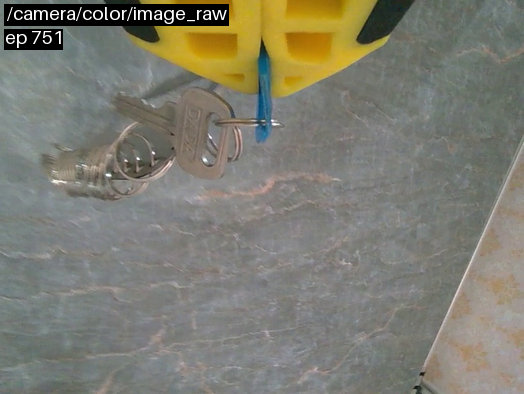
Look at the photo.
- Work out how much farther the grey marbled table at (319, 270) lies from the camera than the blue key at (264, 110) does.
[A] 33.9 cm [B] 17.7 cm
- A
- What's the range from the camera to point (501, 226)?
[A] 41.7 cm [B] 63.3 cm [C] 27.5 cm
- B
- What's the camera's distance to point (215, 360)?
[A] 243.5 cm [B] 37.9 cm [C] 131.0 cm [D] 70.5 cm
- B
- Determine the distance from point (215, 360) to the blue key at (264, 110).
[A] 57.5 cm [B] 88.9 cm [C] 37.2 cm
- C
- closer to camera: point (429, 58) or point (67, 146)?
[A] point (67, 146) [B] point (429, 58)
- A
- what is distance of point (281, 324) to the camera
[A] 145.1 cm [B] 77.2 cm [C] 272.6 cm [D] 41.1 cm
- D
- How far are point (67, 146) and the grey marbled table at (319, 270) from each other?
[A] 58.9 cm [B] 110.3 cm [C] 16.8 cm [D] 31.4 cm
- D
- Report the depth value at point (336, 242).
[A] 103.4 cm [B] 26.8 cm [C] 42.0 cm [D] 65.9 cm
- C
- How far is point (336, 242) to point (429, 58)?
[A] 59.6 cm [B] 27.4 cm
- B
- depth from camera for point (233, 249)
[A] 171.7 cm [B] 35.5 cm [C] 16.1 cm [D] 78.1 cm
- B
